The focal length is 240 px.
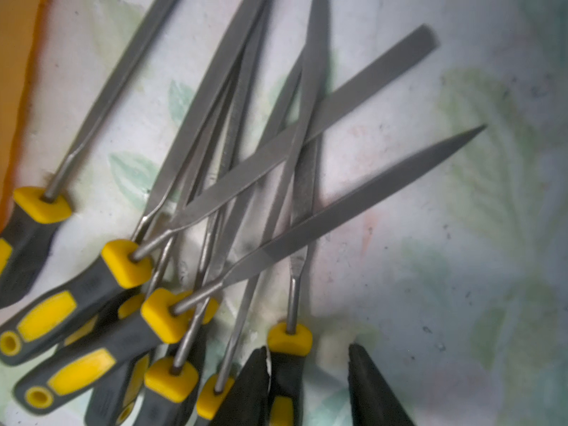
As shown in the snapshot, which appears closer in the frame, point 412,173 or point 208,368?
point 412,173

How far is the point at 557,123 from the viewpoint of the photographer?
0.221ft

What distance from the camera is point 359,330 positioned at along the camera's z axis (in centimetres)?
9.1

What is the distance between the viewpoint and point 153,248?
90mm

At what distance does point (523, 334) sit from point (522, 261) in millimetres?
26

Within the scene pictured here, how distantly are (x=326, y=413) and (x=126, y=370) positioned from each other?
0.083 m

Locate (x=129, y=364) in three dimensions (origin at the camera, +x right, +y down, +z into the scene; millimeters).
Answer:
(-61, 56, 98)

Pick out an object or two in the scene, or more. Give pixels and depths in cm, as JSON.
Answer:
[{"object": "outermost file", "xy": [288, 340], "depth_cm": 8.8}]

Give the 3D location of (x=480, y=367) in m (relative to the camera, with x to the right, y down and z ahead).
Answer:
(0.074, 0.054, 0.083)

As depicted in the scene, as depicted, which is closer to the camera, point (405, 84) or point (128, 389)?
point (405, 84)

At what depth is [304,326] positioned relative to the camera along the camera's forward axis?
0.094 m

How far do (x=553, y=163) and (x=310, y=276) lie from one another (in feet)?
0.280

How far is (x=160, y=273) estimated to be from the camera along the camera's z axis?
9.6cm

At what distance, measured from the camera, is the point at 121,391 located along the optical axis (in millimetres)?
99

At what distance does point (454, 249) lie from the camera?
79 millimetres

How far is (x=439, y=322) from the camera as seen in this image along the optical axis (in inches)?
3.31

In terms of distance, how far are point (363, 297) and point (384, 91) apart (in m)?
0.068
